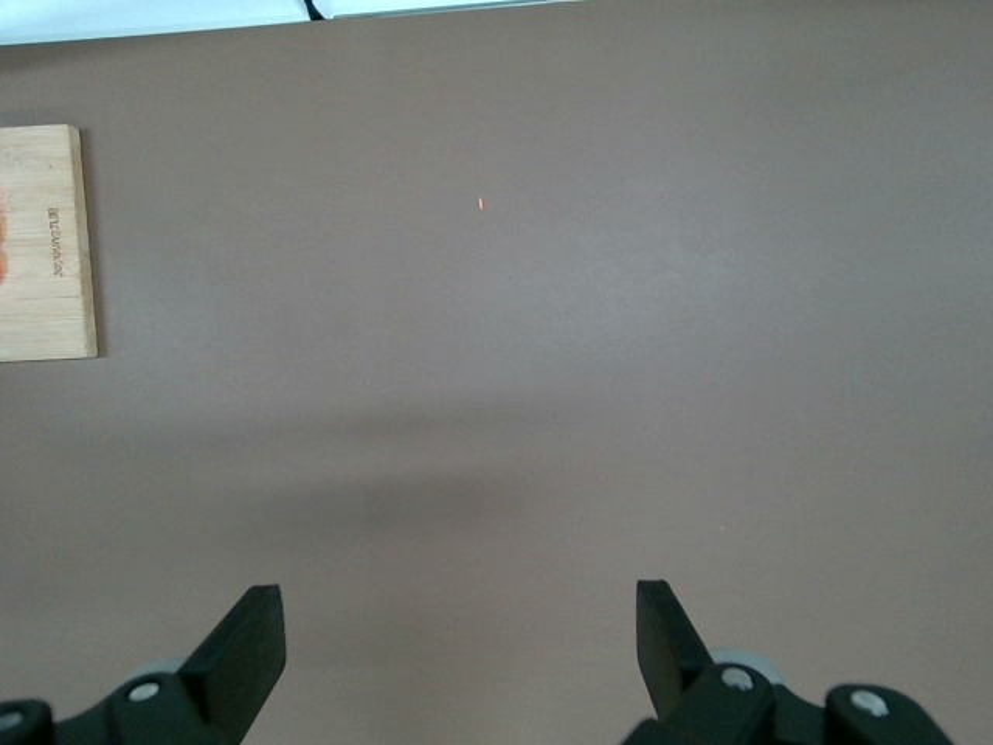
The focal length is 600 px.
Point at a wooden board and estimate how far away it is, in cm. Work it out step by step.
Location: (47, 286)
Edges: (48, 126), (48, 359)
Size in pixels = 359 - 126 = 233 px
Physical size ≈ 23.7 cm
Depth = focal length * physical size / size in pixels = 600 * 23.7 / 233 = 61.0 cm
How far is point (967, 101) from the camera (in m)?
0.58
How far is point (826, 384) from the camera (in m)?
0.60
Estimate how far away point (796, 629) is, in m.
0.61
